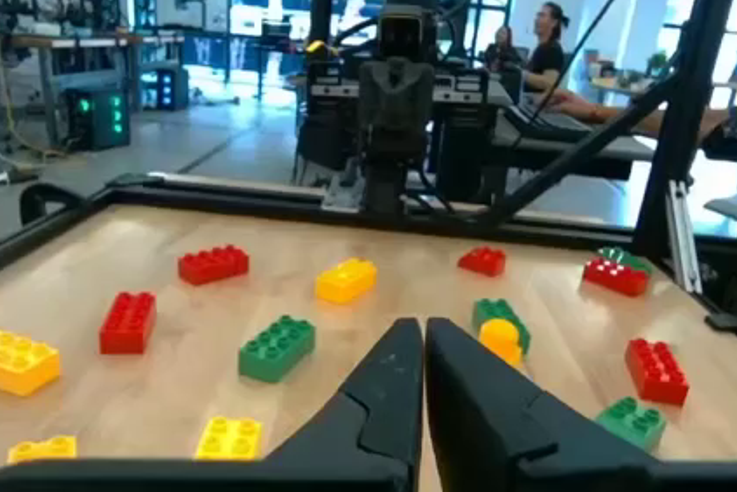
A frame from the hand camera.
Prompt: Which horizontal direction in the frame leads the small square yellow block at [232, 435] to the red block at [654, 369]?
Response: Right.

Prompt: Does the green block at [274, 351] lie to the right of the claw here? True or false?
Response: False.

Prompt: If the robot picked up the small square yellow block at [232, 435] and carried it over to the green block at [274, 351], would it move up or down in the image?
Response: Up.

